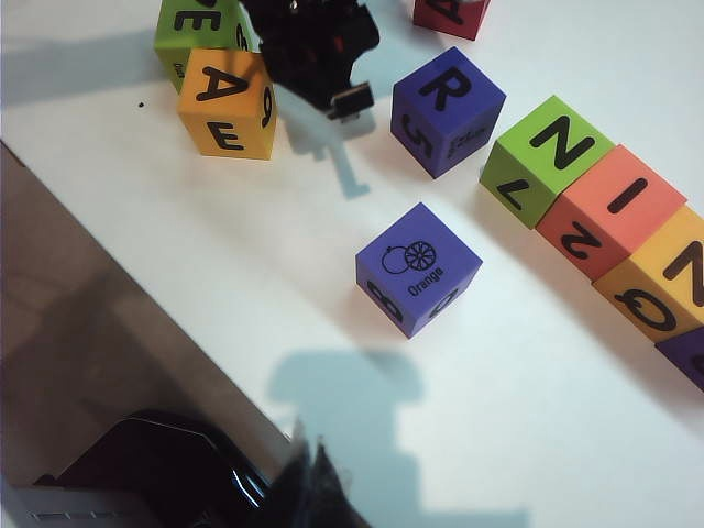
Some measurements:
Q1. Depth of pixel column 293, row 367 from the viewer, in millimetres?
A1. 314 millimetres from the camera.

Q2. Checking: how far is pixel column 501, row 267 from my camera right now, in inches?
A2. It's 13.1 inches away.

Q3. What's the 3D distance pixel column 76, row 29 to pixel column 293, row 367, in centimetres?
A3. My estimate is 33.0 centimetres.

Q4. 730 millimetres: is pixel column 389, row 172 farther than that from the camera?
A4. no

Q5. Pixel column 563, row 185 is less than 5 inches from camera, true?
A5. no

